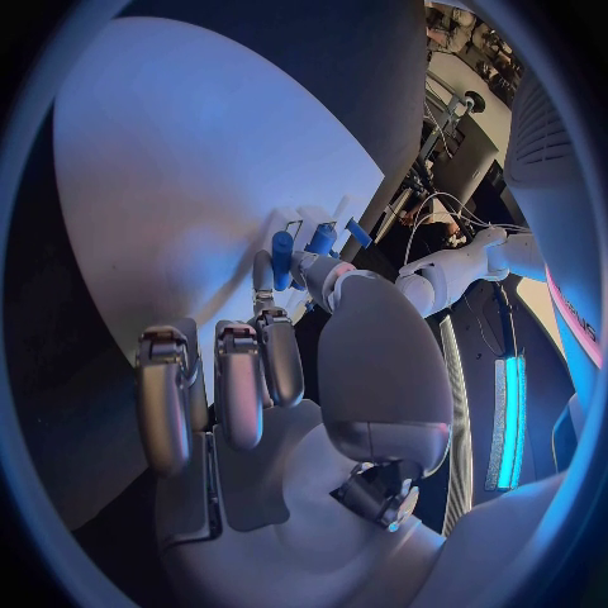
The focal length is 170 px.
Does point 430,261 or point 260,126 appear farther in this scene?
point 430,261

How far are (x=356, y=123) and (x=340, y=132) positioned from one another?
27 mm

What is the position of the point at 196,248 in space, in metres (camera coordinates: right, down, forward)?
(-0.054, -0.023, 0.079)

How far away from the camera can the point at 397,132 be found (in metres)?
0.193

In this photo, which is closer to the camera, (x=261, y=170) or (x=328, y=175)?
(x=261, y=170)

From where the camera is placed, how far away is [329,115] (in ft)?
0.285

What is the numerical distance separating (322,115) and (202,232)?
0.092 m

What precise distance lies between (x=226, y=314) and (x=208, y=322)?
0.064 feet

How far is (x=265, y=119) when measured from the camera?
61 millimetres

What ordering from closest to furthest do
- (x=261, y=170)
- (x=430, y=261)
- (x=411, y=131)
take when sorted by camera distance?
(x=261, y=170), (x=411, y=131), (x=430, y=261)

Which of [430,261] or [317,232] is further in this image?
[430,261]

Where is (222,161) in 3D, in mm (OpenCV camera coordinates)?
(-34, -49, 61)

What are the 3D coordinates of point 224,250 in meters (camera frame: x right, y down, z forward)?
(-0.046, -0.026, 0.097)

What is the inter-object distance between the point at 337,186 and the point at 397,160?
265 millimetres

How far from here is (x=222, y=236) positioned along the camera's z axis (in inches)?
3.50

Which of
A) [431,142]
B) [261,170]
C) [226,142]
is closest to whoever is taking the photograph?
[226,142]

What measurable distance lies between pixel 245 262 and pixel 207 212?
0.175 feet

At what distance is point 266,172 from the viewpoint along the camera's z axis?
0.084m

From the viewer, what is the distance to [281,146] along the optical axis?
7.9cm

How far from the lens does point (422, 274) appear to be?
1.112 ft

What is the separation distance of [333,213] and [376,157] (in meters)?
0.103

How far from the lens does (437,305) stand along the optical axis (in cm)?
32.1

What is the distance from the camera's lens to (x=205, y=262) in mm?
90
